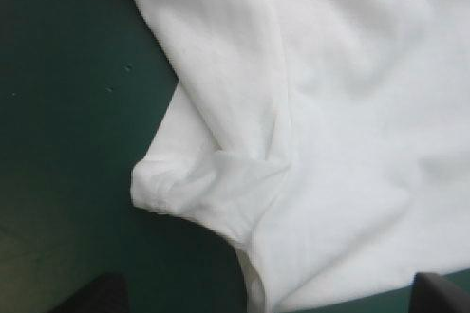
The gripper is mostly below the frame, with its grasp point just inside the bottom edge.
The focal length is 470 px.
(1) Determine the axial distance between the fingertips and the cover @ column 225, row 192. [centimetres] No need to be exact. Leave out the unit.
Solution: 9
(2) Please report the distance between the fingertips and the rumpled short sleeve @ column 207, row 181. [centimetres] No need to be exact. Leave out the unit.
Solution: 10
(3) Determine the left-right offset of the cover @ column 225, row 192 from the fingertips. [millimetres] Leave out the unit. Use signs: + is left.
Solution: +20
